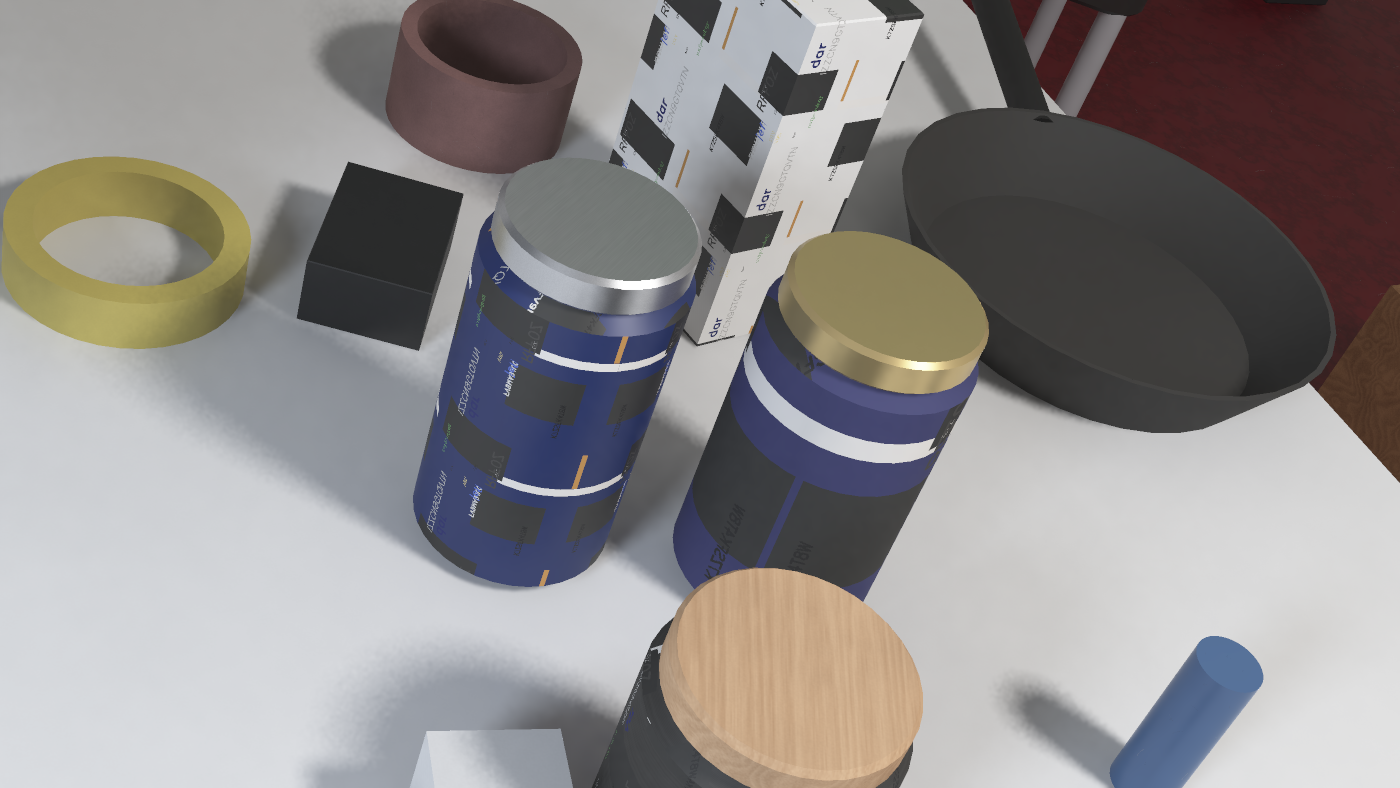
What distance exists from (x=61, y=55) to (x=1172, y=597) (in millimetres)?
579

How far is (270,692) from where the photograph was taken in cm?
59.8

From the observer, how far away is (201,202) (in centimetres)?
74.8

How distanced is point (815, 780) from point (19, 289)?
397 millimetres

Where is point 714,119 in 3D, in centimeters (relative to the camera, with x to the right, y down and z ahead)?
(0.6, -12.0, 76.1)

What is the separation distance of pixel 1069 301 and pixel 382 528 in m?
0.42

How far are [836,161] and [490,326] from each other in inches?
9.30

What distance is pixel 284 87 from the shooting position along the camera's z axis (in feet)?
2.85

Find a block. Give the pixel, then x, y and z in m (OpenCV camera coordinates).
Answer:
(380,256), at (-0.136, -0.059, 0.739)

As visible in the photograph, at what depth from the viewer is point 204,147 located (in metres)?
0.81

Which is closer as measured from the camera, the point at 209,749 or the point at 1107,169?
the point at 209,749

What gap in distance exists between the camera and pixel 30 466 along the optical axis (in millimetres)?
642

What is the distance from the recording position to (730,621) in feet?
1.73

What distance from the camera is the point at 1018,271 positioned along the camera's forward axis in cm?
92.9

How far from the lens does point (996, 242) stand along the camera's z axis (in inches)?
37.17

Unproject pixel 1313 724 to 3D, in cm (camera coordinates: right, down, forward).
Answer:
(26.0, 14.0, 73.6)

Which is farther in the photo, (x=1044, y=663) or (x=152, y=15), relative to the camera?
(x=152, y=15)

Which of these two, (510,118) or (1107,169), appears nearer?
(510,118)
